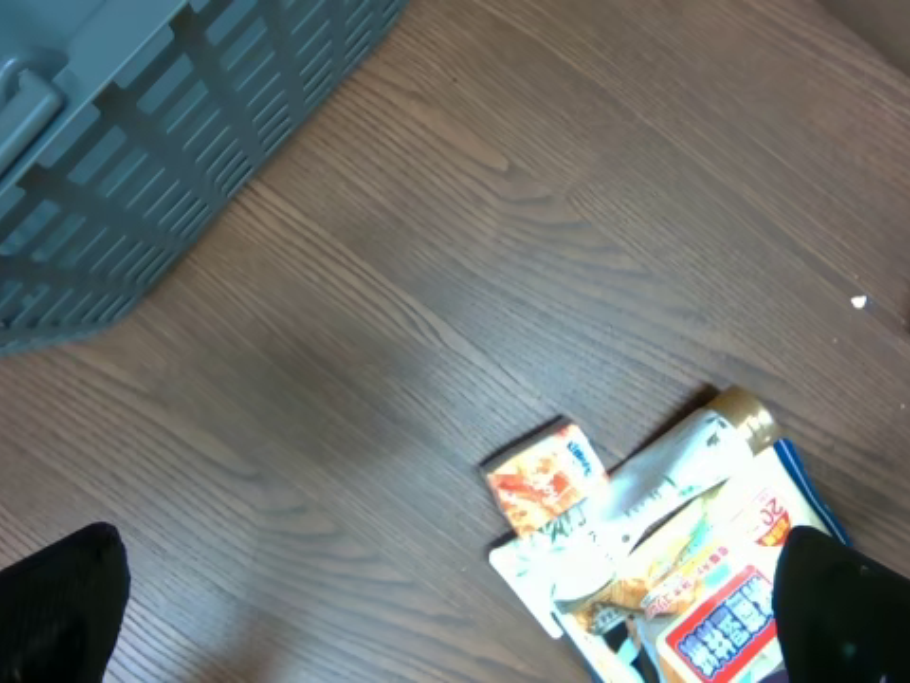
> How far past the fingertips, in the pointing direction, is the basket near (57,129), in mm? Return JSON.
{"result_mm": 131}
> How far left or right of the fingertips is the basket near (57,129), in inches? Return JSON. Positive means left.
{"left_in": 4.7}
